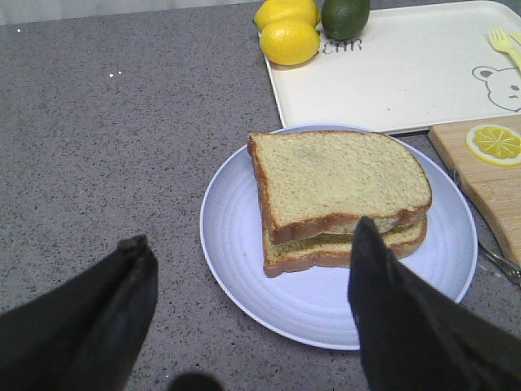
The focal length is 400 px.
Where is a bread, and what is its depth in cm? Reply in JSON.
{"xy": [322, 179], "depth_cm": 32.0}
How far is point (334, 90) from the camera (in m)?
0.50
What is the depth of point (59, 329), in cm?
6.8
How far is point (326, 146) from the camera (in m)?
0.35
